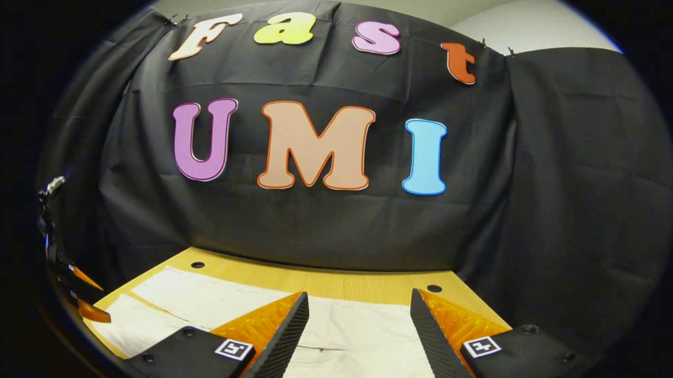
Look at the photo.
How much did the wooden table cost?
Can't tell from the photo.
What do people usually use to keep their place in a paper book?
A bookmark.
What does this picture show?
A gripper faces a wooden table with pale cloth on it, in front of a black curtain with colourful letters spelling "Fast UMI".
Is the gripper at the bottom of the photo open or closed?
The gripper is open.
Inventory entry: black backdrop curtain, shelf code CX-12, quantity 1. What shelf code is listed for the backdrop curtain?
The shelf code is CX-12.
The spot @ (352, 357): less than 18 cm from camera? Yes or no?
No
